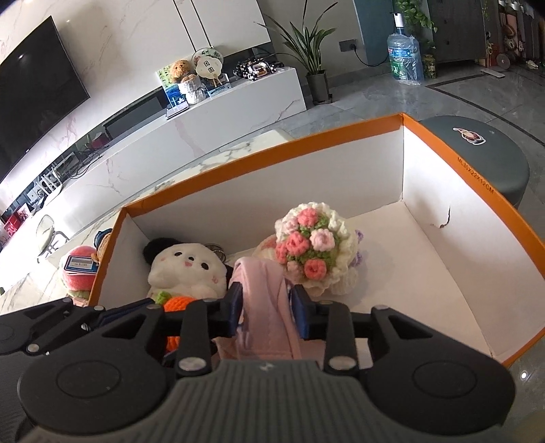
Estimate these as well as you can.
Q1. Tell me how far into the scene the spot at x=397, y=235 sits, measured from the camera.
A1. 24.1 centimeters

Q2. Work out how far the spot at x=396, y=298 is from the camera's viewpoint.
A2. 19.9 centimeters

Q3. Looking at this photo, what's the depth of the spot at x=132, y=50?
A3. 109.7 centimeters

Q4. In the actual world, the spot at x=69, y=217 is how far from the spot at x=378, y=265?
A4. 183.2 centimeters

